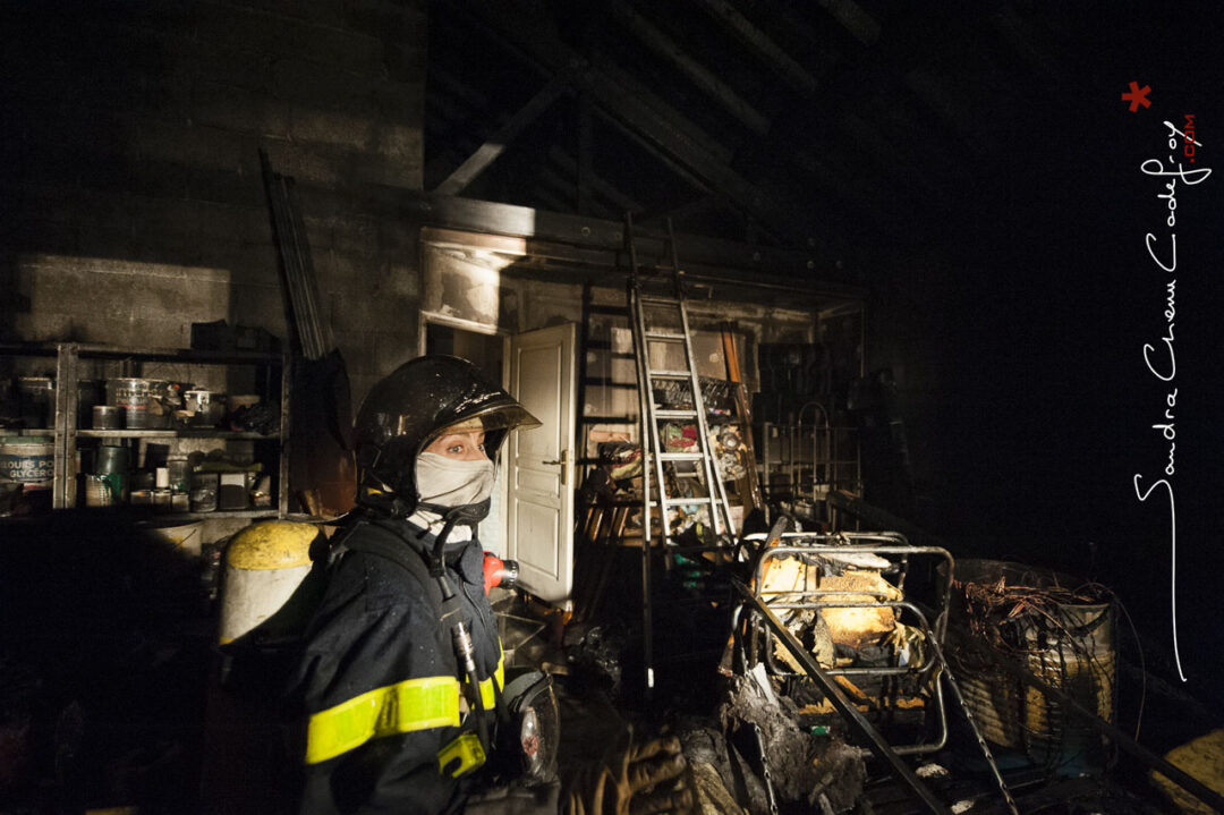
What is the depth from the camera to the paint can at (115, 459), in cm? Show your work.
Edge pixels: (96, 460), (130, 459)
Real span parallel to the image plane ≈ 21.3 cm
Span in the image = √((130 - 96)² + (460 - 459)²) = 34 px
Focal length ≈ 530 px
Distance from the camera = focal length × real span / span in the image = 530 × 21.3 / 34 = 332.0 cm
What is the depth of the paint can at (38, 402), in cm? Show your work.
Edge pixels: (35, 376), (35, 428)
Real span parallel to the image plane ≈ 32.5 cm
Span in the image = 428 - 376 = 52 px
Distance from the camera = focal length × real span / span in the image = 530 × 32.5 / 52 = 331.2 cm
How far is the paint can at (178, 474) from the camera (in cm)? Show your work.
Edge pixels: (178, 456), (178, 492)
Real span parallel to the image plane ≈ 23.9 cm
Span in the image = 492 - 456 = 36 px
Distance from the camera = focal length × real span / span in the image = 530 × 23.9 / 36 = 351.9 cm
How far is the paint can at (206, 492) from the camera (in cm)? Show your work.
Edge pixels: (204, 472), (204, 512)
Real span parallel to the image plane ≈ 26.1 cm
Span in the image = 512 - 472 = 40 px
Distance from the camera = focal length × real span / span in the image = 530 × 26.1 / 40 = 345.8 cm
